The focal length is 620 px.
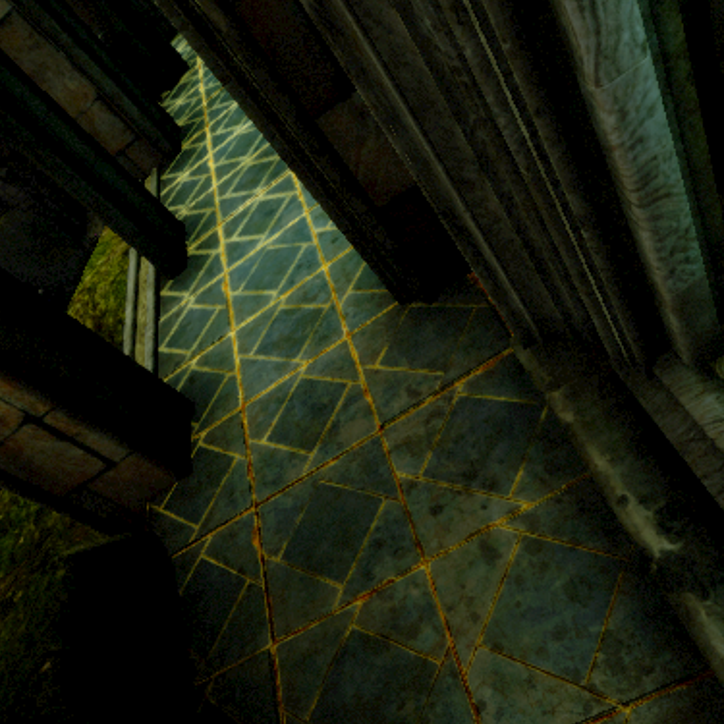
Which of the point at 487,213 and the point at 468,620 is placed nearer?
the point at 487,213

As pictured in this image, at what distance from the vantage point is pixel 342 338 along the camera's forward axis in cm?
462

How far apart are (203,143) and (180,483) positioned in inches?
223

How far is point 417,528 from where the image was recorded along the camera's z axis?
3361mm

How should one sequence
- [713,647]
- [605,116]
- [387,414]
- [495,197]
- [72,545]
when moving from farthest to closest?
[72,545], [387,414], [495,197], [713,647], [605,116]

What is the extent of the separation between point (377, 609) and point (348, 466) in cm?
94

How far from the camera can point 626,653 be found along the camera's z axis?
2497mm

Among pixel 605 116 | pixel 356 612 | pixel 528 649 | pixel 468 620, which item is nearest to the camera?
pixel 605 116

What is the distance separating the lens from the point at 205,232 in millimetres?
6982

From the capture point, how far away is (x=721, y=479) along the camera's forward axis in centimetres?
223

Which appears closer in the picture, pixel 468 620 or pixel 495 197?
pixel 495 197

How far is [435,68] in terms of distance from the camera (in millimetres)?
2044

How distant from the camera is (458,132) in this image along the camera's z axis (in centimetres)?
225

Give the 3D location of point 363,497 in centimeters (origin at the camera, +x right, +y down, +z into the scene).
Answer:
(1, 82, 369)

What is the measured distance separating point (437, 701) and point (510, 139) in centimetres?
241

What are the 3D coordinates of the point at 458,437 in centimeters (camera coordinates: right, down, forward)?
(56, 44, 355)

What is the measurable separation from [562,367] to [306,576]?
74.2 inches

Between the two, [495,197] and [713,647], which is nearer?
[713,647]

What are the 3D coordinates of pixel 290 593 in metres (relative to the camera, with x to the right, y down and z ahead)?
(-0.42, 1.36, 3.58)

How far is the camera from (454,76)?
6.69 ft

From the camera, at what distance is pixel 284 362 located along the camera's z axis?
15.9 feet

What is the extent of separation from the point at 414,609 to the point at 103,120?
26.4 ft

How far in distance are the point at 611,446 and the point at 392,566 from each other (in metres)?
1.34
